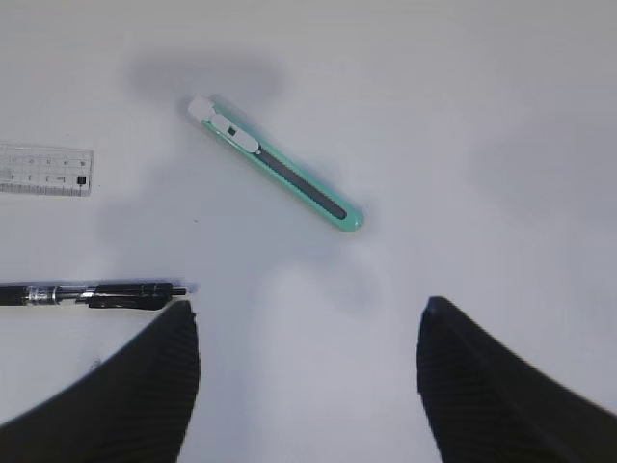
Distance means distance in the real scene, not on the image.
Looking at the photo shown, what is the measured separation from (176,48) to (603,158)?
0.926 feet

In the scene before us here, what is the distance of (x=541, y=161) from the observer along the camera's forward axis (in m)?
0.30

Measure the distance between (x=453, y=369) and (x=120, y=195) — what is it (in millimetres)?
253

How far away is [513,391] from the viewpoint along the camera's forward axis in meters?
0.08

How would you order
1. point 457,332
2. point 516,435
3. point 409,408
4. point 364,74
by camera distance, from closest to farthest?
point 516,435 < point 457,332 < point 409,408 < point 364,74

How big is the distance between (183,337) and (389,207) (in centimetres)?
21.1

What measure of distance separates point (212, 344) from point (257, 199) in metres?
0.09

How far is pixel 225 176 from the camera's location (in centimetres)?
30.0

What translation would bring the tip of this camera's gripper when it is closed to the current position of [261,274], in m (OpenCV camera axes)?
(-0.029, 0.013, 0.172)

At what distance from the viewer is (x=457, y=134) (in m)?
0.30

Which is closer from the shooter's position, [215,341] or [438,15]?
[215,341]

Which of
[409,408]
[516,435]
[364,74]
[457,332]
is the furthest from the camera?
[364,74]

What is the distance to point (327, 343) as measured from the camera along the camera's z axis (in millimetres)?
288

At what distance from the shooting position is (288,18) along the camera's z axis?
313 mm

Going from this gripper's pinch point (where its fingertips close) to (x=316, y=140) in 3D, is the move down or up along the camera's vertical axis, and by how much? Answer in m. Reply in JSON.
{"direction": "up", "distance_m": 0.072}

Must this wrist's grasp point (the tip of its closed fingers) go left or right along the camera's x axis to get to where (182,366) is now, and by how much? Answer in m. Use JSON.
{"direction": "left", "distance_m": 0.027}

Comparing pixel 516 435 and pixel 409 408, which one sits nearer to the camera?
pixel 516 435

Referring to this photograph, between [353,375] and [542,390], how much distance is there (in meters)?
0.22

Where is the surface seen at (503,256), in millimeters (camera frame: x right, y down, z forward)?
(120, 27, 296)

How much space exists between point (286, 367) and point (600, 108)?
0.26 metres

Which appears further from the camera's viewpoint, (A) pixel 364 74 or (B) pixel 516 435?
(A) pixel 364 74

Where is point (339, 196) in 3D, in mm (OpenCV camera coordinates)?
(19, -11, 299)

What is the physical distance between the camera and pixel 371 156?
30.2 centimetres

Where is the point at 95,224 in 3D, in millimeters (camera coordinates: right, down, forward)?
(-133, 7, 295)

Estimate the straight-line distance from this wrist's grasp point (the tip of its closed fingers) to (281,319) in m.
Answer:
0.17

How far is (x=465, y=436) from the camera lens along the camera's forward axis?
0.302 ft

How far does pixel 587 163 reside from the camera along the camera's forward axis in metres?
0.30
